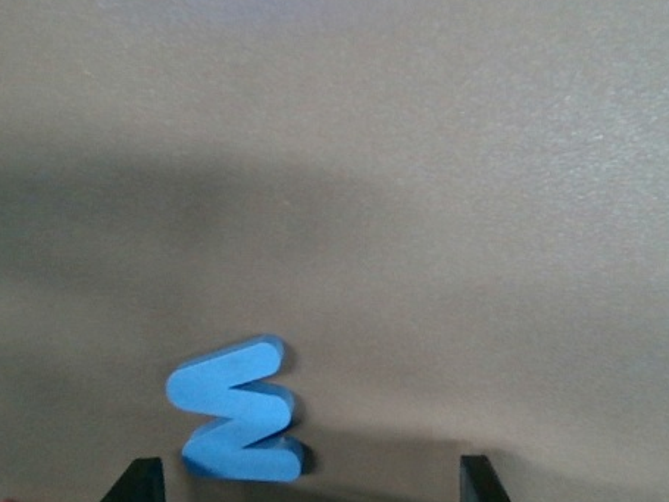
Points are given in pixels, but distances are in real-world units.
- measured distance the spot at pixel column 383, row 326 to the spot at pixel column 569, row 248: 52 mm
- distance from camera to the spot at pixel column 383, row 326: 150 mm
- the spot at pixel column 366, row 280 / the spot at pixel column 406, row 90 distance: 49 mm
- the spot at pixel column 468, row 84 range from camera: 141 mm
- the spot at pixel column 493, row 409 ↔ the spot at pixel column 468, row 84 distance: 85 mm
